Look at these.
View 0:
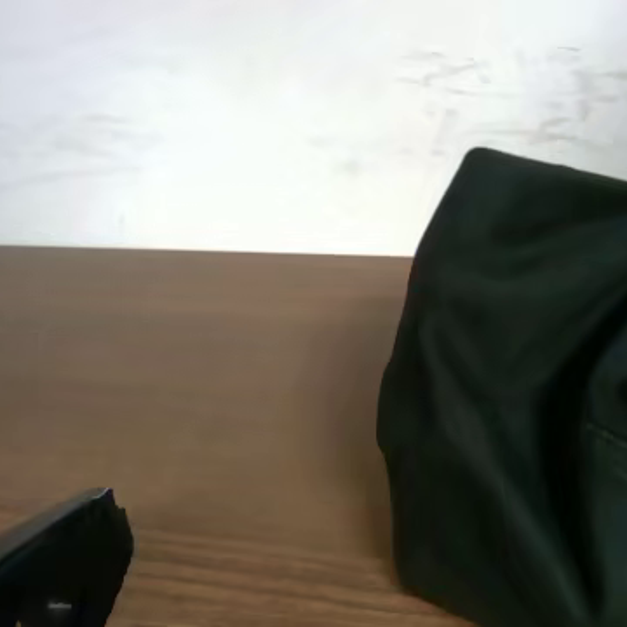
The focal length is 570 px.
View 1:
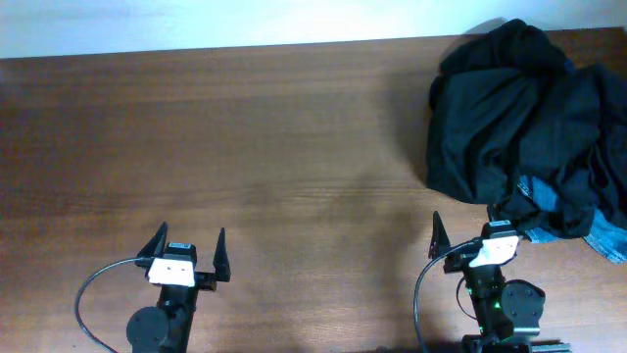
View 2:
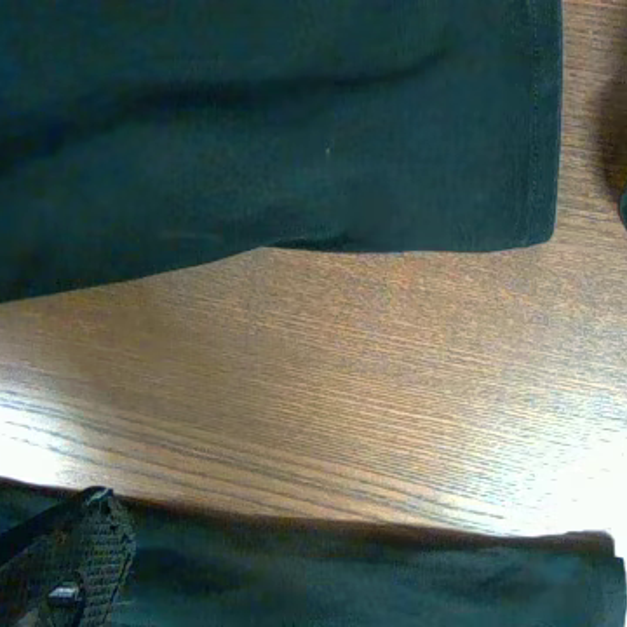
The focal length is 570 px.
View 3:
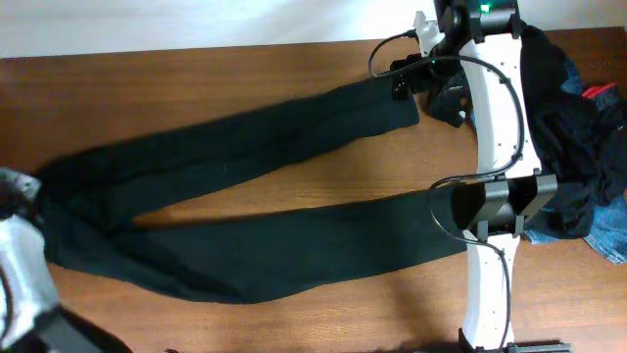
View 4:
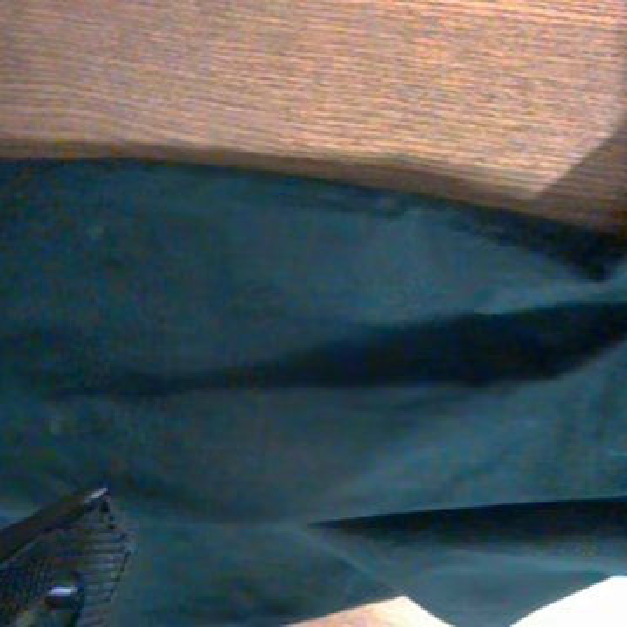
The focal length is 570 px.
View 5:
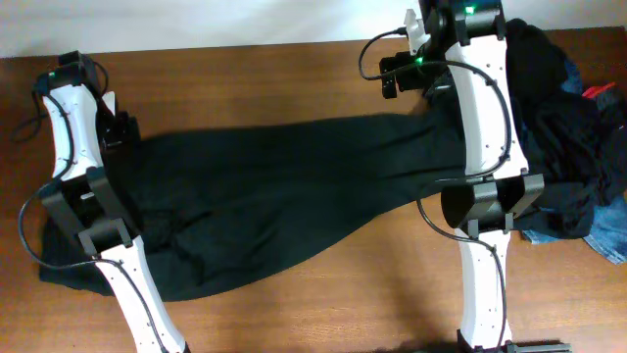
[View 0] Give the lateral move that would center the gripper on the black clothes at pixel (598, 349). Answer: I'd say 9.2cm right.
